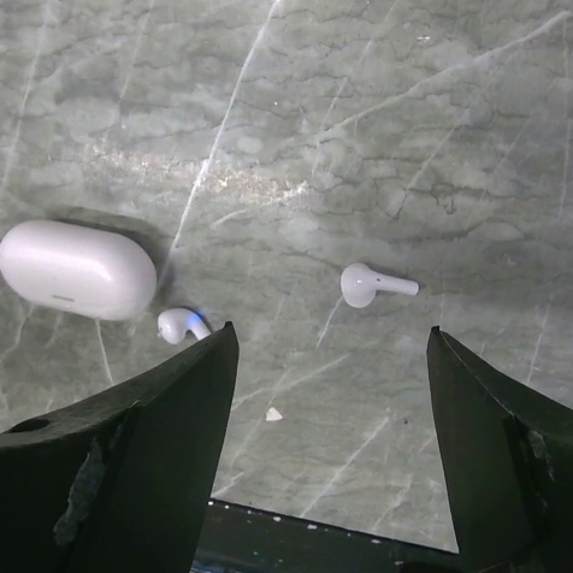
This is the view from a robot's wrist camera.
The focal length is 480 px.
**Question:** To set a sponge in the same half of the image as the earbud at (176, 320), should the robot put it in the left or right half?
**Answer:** left

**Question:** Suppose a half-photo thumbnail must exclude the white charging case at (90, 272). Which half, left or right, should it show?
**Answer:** right

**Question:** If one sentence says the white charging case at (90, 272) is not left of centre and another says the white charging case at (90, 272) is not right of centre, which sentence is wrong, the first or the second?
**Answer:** the first

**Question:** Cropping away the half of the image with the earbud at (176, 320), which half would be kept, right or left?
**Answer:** right

